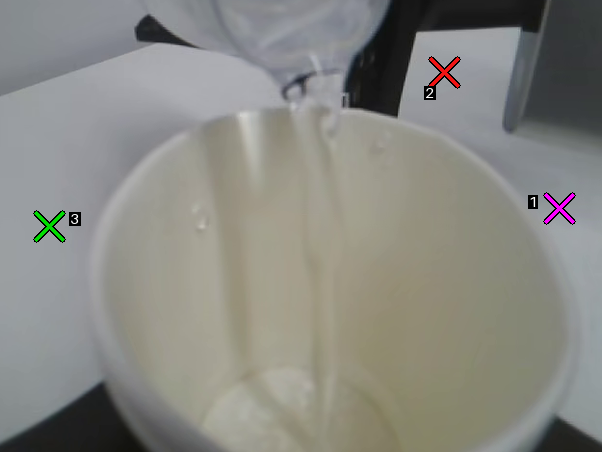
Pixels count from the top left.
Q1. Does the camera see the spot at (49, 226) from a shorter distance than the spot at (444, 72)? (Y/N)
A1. Y

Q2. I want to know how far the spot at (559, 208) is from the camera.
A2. ~0.252 m

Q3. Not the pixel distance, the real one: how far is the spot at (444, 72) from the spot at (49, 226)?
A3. ~0.300 m

